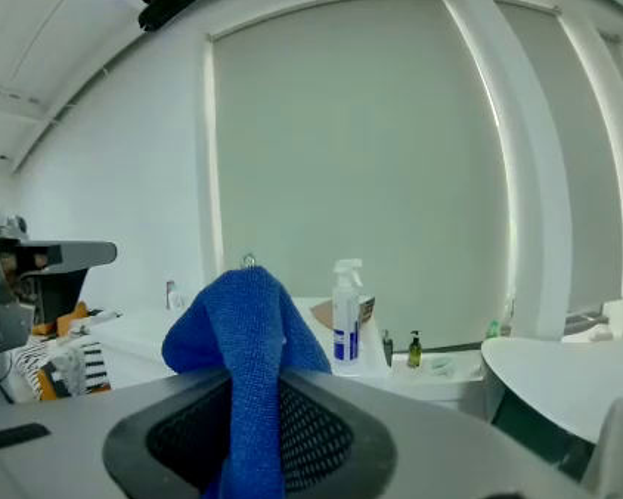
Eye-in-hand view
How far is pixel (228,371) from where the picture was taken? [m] 0.085
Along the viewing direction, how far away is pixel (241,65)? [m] 1.109
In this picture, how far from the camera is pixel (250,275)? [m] 0.098
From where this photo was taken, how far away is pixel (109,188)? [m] 1.144
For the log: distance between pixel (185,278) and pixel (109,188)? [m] 0.967
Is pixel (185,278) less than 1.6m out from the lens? Yep
